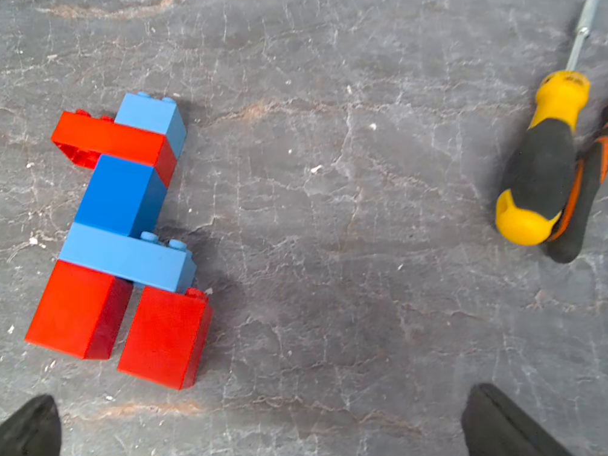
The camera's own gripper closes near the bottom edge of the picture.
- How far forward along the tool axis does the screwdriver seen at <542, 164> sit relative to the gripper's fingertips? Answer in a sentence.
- The approach depth from the fingertips to the screwdriver seen at <542, 164> is about 14.6 centimeters.
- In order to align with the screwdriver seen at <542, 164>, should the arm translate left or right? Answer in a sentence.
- To bring the tool in line with the screwdriver seen at <542, 164>, nudge it right.
